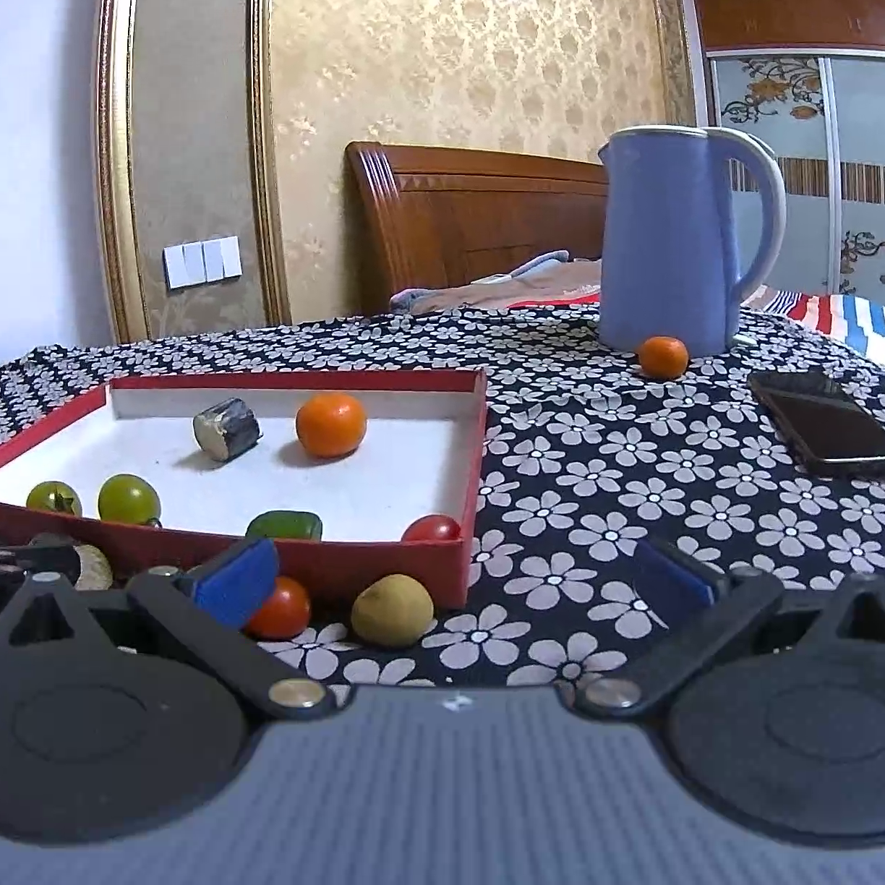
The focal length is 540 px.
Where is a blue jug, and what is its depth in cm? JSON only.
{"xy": [669, 277], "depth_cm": 48.6}
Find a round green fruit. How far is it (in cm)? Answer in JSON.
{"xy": [127, 499], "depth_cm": 23.2}
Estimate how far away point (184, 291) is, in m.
1.048
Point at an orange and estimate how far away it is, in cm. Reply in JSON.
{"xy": [332, 421], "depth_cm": 31.1}
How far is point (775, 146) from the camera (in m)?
2.740
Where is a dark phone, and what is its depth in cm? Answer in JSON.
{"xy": [830, 430], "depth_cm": 29.4}
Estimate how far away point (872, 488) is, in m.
0.243
